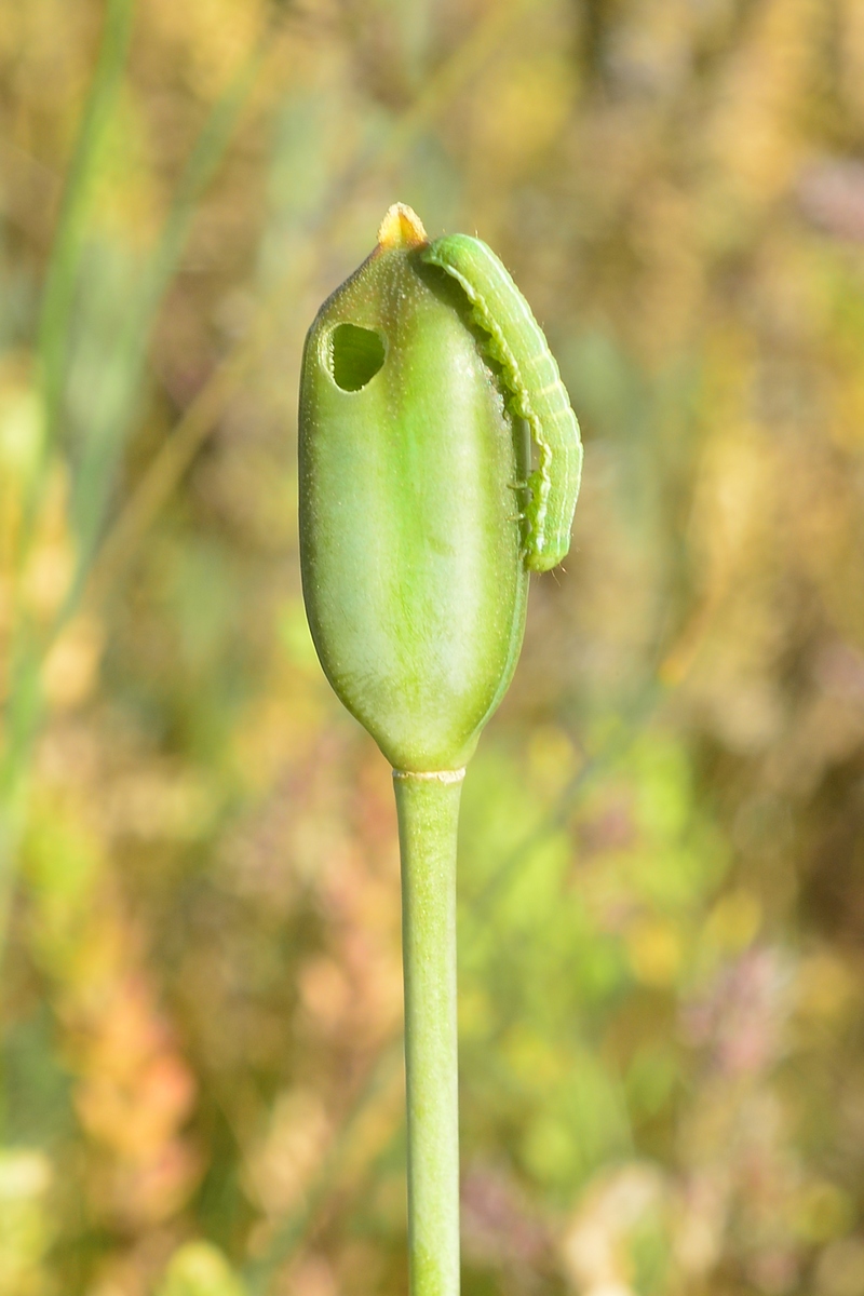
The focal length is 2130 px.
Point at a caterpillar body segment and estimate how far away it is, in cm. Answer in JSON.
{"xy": [524, 390], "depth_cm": 16.0}
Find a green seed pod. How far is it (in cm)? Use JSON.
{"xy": [413, 504], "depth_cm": 15.4}
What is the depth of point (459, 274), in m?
0.150
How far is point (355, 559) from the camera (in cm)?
15.5
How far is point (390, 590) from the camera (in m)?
0.156
